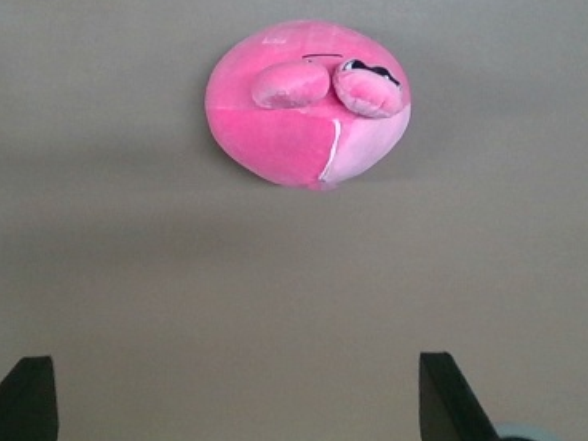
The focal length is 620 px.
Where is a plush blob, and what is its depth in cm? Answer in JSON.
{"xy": [309, 98], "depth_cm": 46.4}
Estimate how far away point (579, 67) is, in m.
0.644
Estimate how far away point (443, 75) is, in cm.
64.5
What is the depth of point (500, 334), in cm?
68.9
